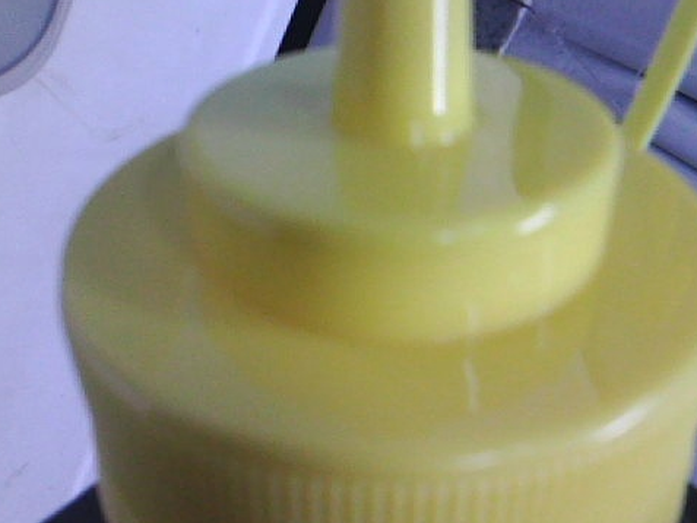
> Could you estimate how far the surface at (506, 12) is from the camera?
about 28.9 centimetres
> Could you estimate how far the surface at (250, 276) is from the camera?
about 6.1 centimetres
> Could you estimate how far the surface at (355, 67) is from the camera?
about 6.4 centimetres
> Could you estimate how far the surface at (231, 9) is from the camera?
about 29.6 centimetres
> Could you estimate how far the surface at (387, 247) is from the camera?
about 5.6 centimetres
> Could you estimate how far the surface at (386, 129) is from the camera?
about 6.5 centimetres
